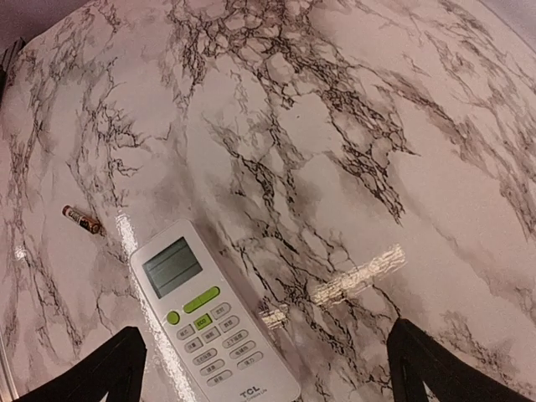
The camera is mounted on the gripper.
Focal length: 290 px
- If the photo is flipped horizontally, on which side of the gold battery at (92, 225) would the white remote control appear: right or left?
- Left.
- Which way should I slide the picture under the crop box to centre the gold battery at (92, 225), left or right?
- Right.
